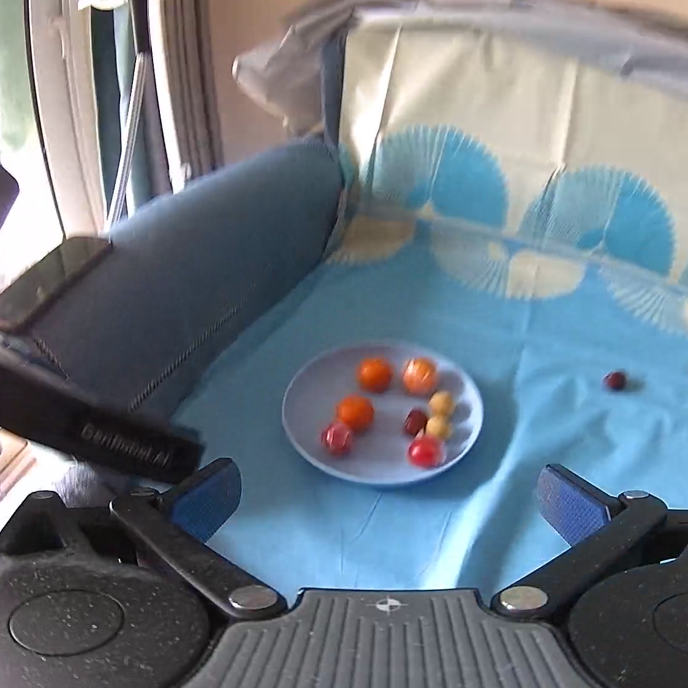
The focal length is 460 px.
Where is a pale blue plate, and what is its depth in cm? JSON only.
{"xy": [309, 431], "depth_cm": 41.6}
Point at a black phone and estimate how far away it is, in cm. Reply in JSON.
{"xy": [45, 284], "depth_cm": 33.8}
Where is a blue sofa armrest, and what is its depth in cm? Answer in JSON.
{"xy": [211, 266], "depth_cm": 48.8}
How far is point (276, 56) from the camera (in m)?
0.66
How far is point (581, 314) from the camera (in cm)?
59.8
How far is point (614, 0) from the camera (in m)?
0.56
